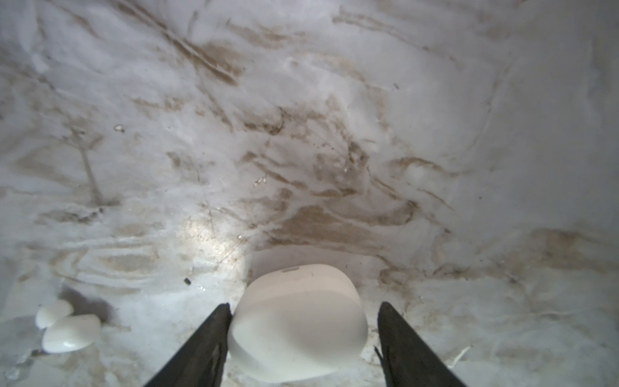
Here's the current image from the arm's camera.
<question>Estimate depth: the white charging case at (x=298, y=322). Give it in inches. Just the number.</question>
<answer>3.3</answer>
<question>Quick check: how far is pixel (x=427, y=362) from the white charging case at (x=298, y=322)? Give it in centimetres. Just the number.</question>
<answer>4.4</answer>
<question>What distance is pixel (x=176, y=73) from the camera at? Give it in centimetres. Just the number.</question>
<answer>9.0</answer>
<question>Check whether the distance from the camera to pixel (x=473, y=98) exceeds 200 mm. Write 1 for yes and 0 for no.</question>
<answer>0</answer>
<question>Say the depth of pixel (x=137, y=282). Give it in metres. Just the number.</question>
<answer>0.110</answer>
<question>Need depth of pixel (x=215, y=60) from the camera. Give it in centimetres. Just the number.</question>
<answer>9.0</answer>
